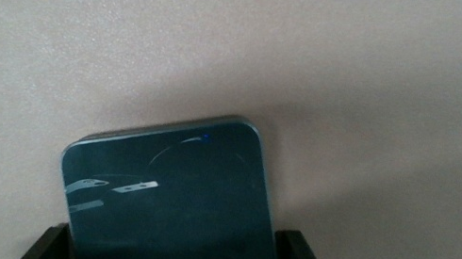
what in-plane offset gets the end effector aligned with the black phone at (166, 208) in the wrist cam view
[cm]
0.2 cm left / 2.7 cm up
